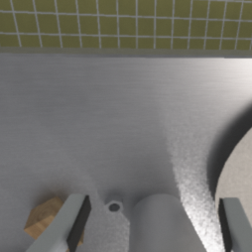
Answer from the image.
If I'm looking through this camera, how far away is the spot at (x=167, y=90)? roughly 19.7 cm
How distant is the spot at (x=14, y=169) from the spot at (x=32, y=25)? roughly 62.4 cm
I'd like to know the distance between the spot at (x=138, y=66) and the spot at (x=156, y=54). roughly 1.6 cm
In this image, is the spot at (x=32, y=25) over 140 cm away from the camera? no
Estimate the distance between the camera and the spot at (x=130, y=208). roughly 25.1 cm
